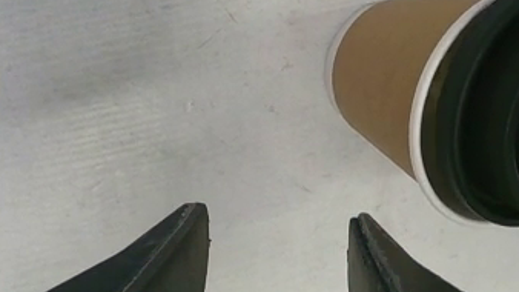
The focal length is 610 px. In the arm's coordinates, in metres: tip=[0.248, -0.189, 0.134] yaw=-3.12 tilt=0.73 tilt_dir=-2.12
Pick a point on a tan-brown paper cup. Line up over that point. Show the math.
Tan-brown paper cup: pixel (384, 85)
Spot straight below the gripper: (163, 116)
Error right in the image: about 0.067 m
Error up in the image: about 0.021 m
Image right, in the arm's axes = (cos(yaw), sin(yaw)) = (cos(-3.12), sin(-3.12)) = (-1.000, -0.022)
Image up, in the arm's axes = (-sin(yaw), cos(yaw)) = (0.022, -1.000)
Move = error right * image right + error up * image up = 0.067 * (-1.000, -0.022) + 0.021 * (0.022, -1.000) = (-0.067, -0.022) m
Goal = tip + move = (0.248, -0.189) + (-0.067, -0.022) = (0.181, -0.211) m
Length of the move = sqrt((-0.067)^2 + (-0.022)^2) = 0.071 m
Lined up already (within 0.02 m)? 0.071 >= 0.02, so no
